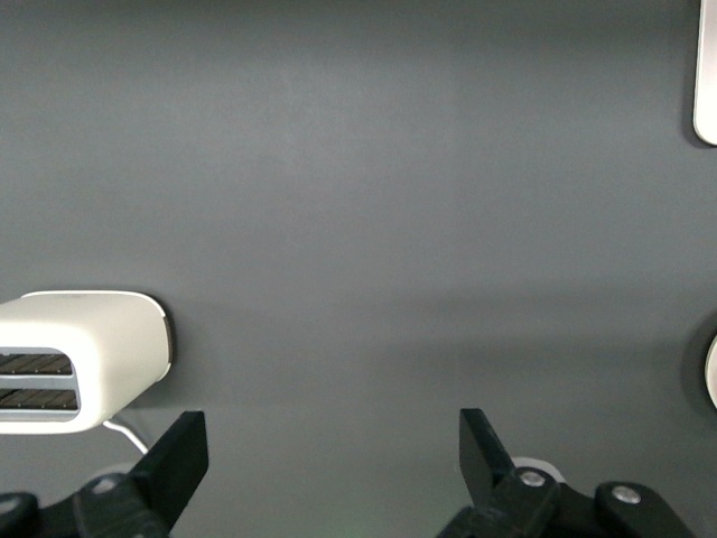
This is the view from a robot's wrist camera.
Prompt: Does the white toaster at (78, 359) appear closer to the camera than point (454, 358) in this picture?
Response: yep

